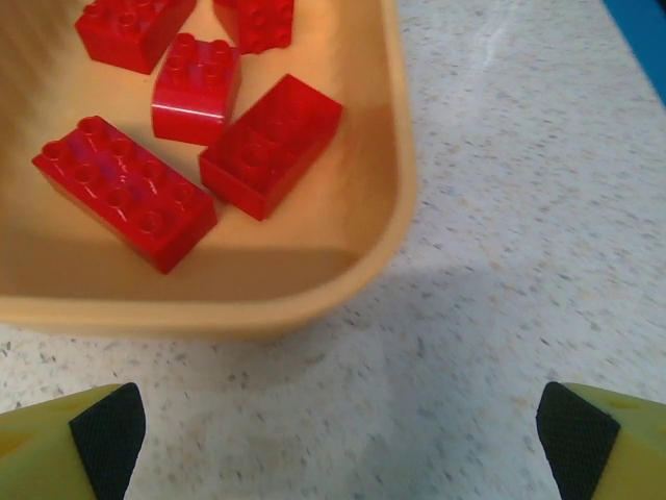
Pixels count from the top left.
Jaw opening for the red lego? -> Close to 3.2cm.
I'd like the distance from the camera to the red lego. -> Roughly 15.4cm from the viewpoint.
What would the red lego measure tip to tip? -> It measures roughly 6.5cm.
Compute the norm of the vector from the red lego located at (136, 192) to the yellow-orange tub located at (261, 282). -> Approximately 5.9cm.
